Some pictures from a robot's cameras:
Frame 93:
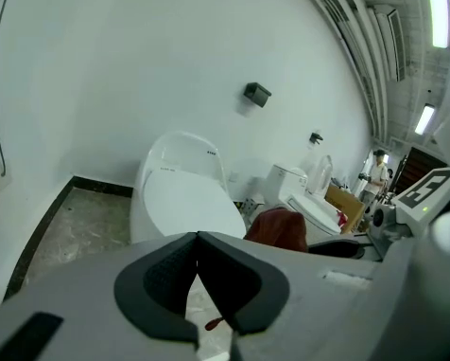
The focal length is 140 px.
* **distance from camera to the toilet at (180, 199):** 453 mm
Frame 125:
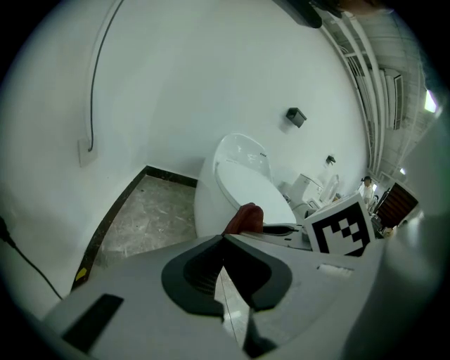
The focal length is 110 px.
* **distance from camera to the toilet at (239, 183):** 384 mm
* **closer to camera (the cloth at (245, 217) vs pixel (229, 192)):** The cloth at (245, 217)
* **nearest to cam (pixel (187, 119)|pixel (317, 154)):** Pixel (187, 119)
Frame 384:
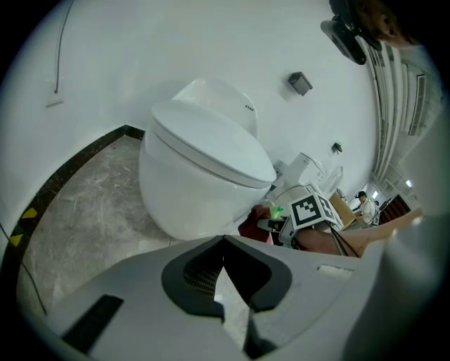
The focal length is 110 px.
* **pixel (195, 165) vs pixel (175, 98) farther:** Pixel (175, 98)
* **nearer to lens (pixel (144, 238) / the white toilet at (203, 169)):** The white toilet at (203, 169)
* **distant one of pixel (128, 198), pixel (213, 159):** Pixel (128, 198)
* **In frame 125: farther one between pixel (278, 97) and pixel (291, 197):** Pixel (291, 197)
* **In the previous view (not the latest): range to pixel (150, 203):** 629 mm
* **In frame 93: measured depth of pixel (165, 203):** 406 mm
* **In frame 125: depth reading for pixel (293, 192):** 1086 mm
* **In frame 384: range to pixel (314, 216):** 155 mm
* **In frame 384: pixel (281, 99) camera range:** 686 mm
